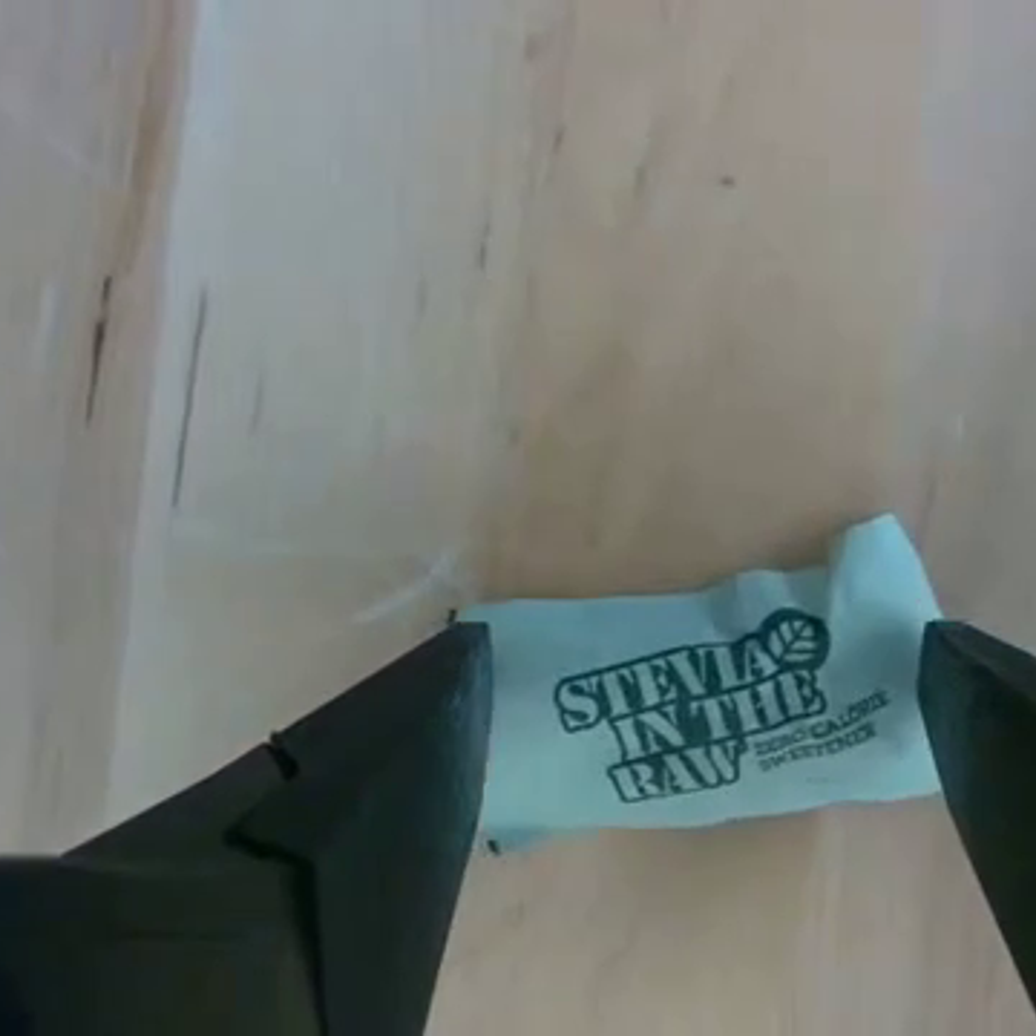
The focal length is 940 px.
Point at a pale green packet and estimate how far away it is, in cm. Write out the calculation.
Location: (706, 706)
Opposite edges: (694, 593), (723, 819)
Apparent size = sqrt((723 - 694)^2 + (819 - 593)^2) = 228 px
Physical size ≈ 2.8 cm
Depth = focal length * physical size / apparent size = 940 * 2.8 / 228 = 11.5 cm
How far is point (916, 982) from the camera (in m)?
0.118
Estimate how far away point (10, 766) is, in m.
0.119
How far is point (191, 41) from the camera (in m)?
0.115
